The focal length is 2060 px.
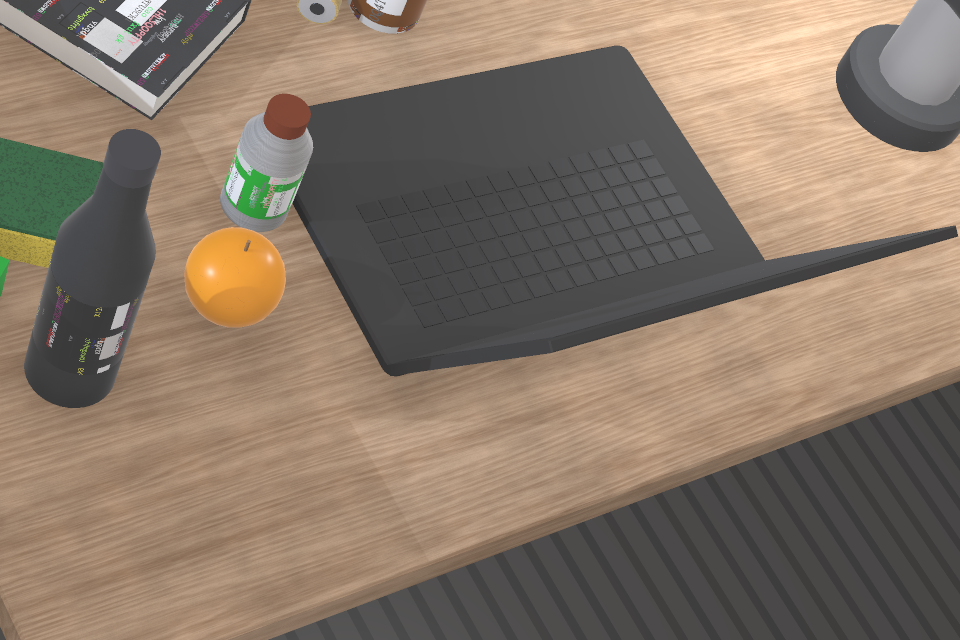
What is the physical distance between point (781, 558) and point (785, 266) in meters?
0.999

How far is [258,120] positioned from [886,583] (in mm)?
1233

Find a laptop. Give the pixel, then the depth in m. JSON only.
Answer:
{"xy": [529, 214], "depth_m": 1.543}

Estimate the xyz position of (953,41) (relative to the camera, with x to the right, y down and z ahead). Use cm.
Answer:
(38.3, -22.5, 166.6)

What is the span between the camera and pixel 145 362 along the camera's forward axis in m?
1.375

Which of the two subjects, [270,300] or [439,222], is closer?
[270,300]

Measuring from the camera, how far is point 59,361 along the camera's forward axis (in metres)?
1.298

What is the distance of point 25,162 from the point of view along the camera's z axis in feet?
4.562

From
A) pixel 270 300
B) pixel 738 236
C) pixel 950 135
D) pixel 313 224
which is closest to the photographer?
pixel 270 300

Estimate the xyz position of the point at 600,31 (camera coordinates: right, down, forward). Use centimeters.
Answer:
(10.0, -23.8, 170.3)

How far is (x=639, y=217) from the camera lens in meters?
1.577

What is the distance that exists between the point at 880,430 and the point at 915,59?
2.956 feet

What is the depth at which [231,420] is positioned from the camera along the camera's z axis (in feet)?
4.497

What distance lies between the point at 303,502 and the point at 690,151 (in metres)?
0.475

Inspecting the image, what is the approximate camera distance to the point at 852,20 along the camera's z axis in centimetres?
181.4

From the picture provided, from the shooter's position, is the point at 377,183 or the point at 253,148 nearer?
the point at 253,148

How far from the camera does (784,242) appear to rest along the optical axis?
5.348ft

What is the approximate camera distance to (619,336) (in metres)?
1.520
